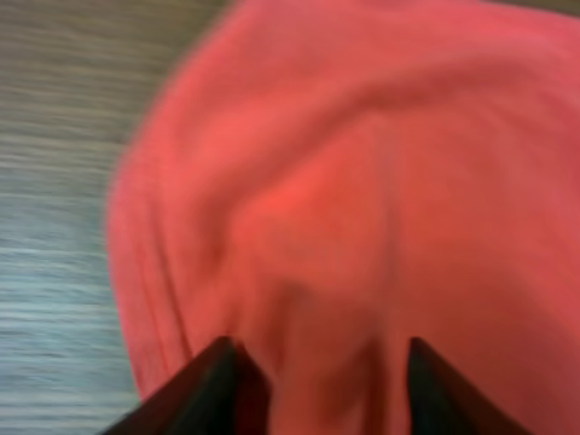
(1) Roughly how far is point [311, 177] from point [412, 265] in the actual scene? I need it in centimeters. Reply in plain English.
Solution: About 4.1 centimeters.
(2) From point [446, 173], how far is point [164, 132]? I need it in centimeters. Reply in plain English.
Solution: Just about 9.3 centimeters.
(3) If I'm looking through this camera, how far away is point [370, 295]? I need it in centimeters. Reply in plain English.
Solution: Looks like 10.9 centimeters.
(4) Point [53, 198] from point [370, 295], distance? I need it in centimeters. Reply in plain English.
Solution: Just about 9.4 centimeters.
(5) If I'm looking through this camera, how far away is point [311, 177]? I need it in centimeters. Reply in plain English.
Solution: 12.3 centimeters.
